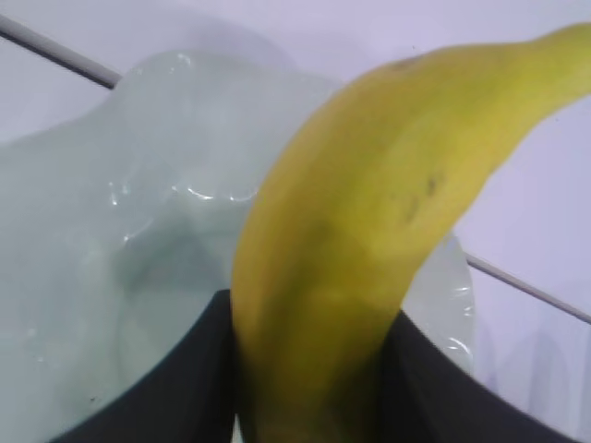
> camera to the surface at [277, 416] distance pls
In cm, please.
~8.8 centimetres.
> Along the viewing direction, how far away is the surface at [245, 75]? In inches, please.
~8.1 inches.
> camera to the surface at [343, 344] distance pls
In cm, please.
~8.4 centimetres.
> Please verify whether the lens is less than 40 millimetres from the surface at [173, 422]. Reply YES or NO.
NO.
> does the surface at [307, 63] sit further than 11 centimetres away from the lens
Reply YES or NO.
YES.
